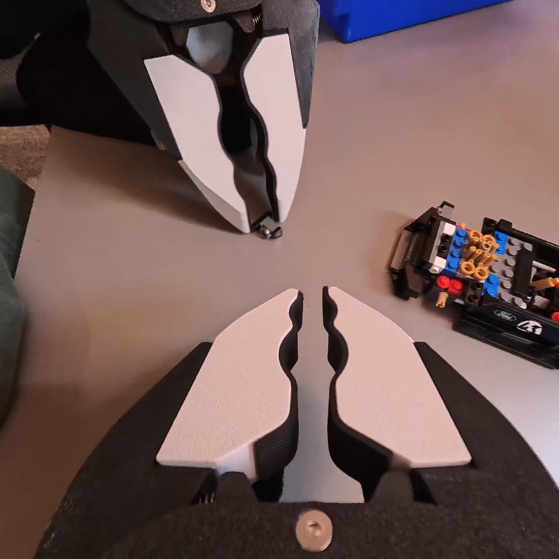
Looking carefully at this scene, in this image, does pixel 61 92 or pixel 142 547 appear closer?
pixel 142 547

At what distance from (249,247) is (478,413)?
0.165 meters

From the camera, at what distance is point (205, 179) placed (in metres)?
0.181

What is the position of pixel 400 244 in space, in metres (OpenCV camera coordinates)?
(0.082, -0.022, 0.202)

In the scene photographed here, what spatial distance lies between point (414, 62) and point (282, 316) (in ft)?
1.012

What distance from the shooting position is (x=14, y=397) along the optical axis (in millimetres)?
169

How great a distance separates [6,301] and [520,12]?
20.28 inches

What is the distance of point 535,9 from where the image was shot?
340 mm

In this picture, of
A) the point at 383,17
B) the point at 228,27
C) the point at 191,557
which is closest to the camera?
the point at 191,557

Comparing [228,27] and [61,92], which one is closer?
[228,27]

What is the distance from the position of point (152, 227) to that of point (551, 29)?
0.443m

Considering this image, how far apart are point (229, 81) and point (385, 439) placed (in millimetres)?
208

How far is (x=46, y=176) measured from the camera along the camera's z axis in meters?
0.235

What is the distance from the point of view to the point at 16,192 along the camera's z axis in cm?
23.6

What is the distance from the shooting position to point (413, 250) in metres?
0.193

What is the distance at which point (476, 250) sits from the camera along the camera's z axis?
0.547 ft

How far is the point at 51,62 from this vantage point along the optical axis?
0.837 feet

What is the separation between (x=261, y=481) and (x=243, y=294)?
0.336ft

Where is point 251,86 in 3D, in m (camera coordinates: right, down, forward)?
(-0.012, -0.093, 0.167)

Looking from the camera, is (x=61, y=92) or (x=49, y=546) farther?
(x=61, y=92)

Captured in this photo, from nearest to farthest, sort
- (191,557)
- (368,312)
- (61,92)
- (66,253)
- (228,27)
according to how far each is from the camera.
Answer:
(191,557) < (368,312) < (228,27) < (66,253) < (61,92)

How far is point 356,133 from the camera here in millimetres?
255

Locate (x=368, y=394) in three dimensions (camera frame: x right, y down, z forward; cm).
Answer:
(2.3, 2.9, 7.3)
